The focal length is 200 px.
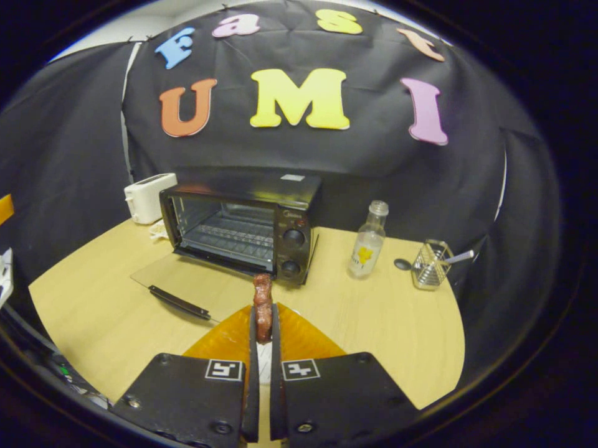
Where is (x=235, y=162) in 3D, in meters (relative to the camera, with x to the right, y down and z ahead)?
(-0.240, -0.277, 0.728)

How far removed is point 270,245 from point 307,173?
14.15 inches

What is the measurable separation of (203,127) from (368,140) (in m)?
0.64

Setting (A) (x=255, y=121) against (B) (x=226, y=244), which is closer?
(B) (x=226, y=244)

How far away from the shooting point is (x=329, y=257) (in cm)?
53.3

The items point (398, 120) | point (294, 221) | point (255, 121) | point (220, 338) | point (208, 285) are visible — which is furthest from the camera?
point (255, 121)

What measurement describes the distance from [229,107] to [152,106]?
17.56 inches

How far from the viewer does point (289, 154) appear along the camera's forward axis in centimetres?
68.7

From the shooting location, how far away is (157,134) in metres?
0.68

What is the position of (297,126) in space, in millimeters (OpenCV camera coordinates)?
(10, -395, 639)

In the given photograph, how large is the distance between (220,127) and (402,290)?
2.830 feet

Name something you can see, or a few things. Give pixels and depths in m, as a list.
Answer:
- bench (390, 317): 0.339 m
- electric oven (241, 224): 0.564 m

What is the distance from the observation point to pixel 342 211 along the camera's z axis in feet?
2.44

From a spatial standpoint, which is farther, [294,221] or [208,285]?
[208,285]

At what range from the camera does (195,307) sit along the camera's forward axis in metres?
0.26

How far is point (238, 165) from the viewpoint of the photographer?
2.402 feet

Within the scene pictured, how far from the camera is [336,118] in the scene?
1.992 ft

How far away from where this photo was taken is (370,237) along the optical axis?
40.9cm
